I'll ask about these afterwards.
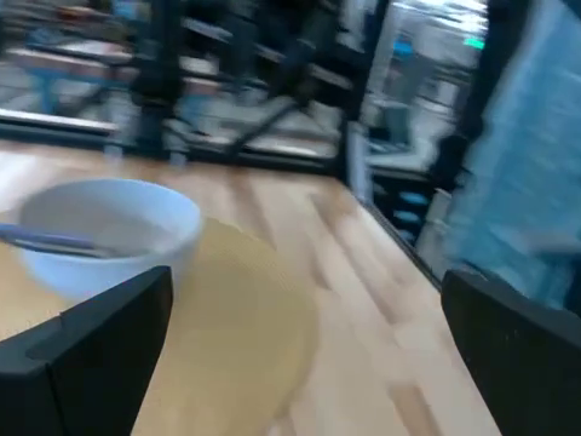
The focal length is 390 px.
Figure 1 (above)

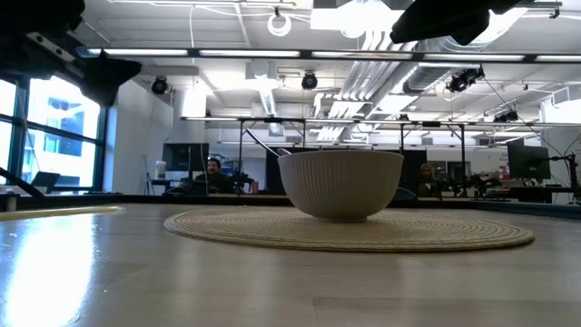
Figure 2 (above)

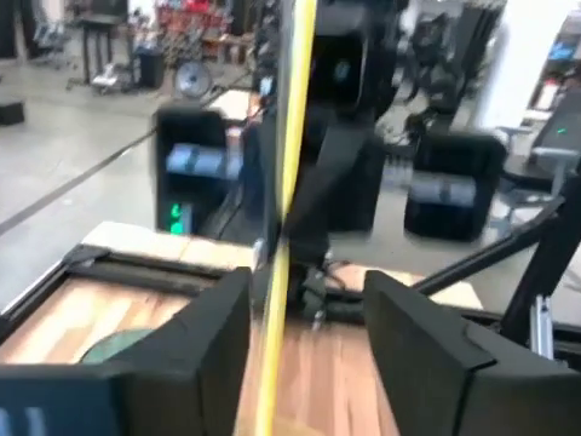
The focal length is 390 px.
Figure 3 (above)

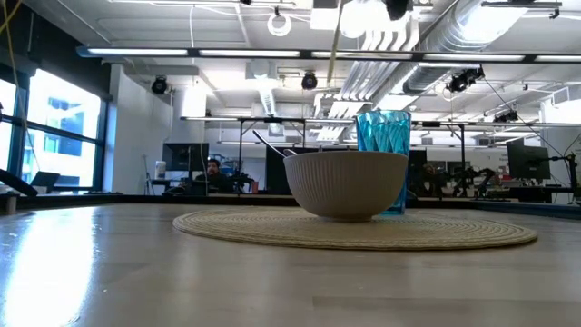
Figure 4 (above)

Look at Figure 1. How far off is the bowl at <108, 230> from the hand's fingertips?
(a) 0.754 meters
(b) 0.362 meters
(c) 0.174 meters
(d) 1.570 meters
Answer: b
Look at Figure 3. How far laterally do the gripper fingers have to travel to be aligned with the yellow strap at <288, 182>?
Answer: left 0.007 meters
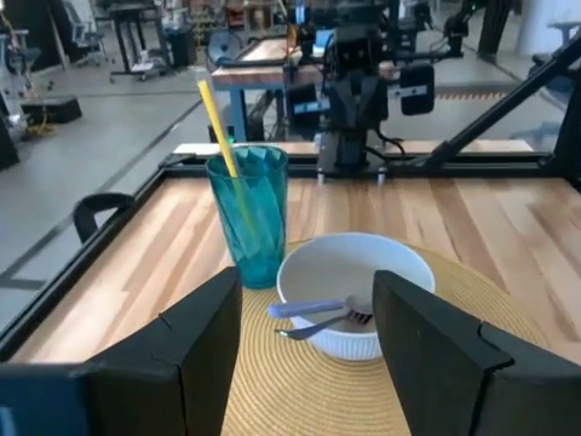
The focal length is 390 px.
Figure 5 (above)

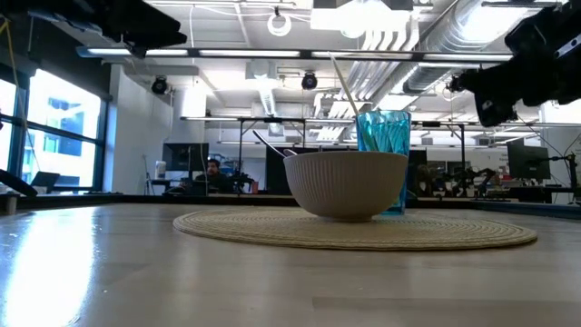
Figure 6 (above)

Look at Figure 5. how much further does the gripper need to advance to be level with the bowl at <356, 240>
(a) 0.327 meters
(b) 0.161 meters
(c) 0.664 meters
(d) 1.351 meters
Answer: a
